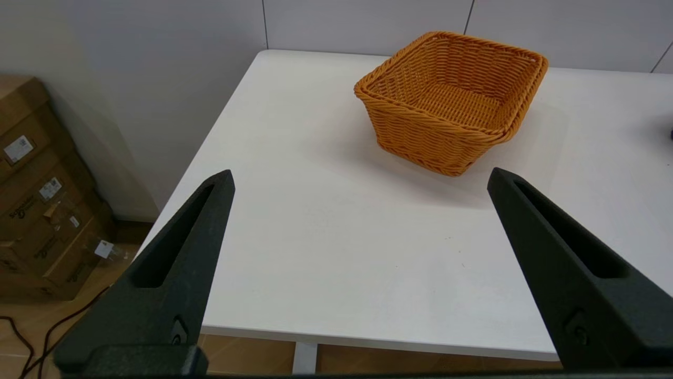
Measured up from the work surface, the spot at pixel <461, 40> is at 8.2 centimeters.
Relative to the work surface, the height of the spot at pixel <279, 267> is 0.0 centimeters.
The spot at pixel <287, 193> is 0.0 centimeters above the work surface.
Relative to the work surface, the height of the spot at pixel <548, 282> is 20.5 centimeters.
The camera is 28.1 centimeters above the work surface.
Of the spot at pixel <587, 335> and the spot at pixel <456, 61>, the spot at pixel <587, 335> is higher.
